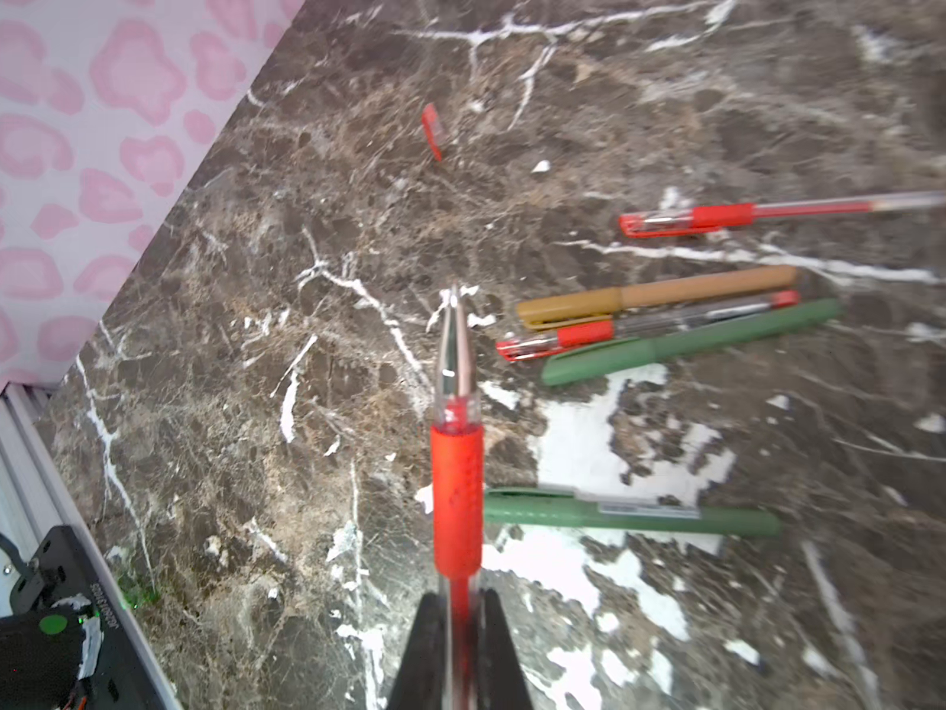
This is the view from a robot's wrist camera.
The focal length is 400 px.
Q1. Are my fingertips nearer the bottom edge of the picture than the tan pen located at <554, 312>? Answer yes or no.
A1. yes

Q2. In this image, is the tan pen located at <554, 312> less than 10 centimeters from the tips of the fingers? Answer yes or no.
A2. no

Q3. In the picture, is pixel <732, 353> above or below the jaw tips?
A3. above

